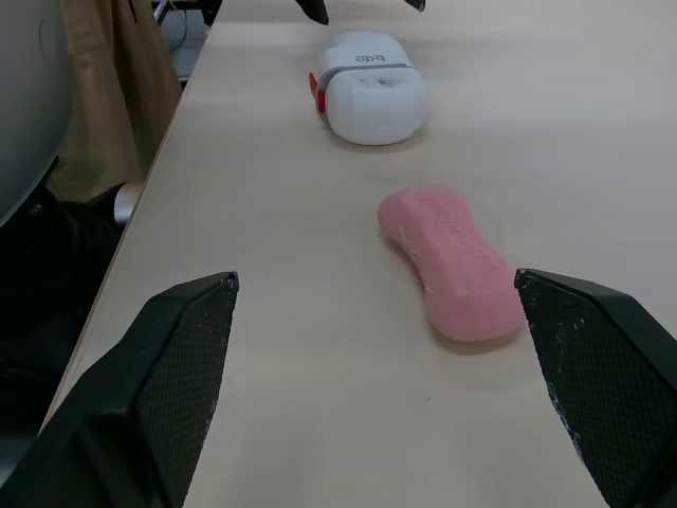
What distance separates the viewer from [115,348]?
0.063m

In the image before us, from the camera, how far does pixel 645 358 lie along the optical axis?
6.1 centimetres

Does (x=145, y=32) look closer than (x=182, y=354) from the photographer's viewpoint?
No

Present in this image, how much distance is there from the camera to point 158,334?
0.214 feet

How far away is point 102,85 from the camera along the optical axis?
633 millimetres

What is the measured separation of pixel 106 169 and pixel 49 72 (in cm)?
53.4

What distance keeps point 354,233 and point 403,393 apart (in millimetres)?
91

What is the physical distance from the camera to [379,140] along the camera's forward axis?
0.268 metres

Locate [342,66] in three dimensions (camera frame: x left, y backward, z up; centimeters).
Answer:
(0.0, -28.3, 12.9)

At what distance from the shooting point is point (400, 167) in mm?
256

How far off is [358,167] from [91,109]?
22.81 inches

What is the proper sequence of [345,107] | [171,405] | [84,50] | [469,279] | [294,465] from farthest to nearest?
[84,50] → [345,107] → [469,279] → [294,465] → [171,405]

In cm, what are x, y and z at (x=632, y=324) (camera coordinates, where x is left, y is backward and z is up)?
(-4.7, -6.7, -1.1)

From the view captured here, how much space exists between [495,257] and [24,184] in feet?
0.795

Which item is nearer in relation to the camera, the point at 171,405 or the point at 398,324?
the point at 171,405

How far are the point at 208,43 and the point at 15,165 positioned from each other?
258 millimetres

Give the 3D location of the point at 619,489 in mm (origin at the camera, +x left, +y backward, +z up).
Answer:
(-45, -66, -38)

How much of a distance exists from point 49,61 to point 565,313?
0.905 feet

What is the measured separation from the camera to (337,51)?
0.973 feet

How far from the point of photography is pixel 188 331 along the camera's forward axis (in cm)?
7.1

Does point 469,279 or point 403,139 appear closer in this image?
point 469,279

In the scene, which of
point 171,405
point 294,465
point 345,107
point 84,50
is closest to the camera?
point 171,405

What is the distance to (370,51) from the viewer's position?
11.48 inches
